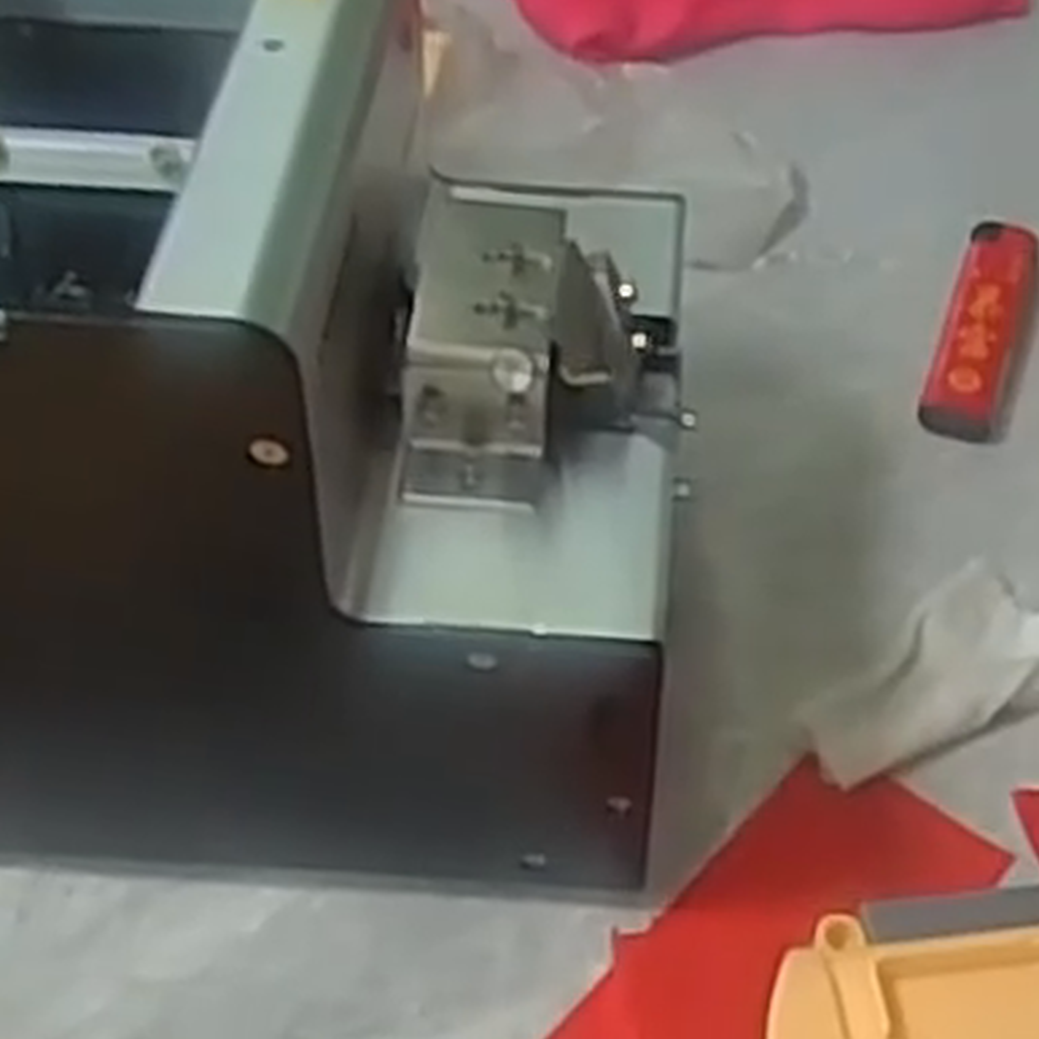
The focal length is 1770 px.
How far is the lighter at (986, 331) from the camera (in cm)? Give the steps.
Endpoints: (1016, 225), (954, 440)
Actual size ≈ 5.9 cm
Size in the image = √((1016 − 954)² + (440 − 225)²) = 224 px
Depth = focal length × actual size ÷ size in the image = 1770 × 5.9 ÷ 224 = 46.6 cm
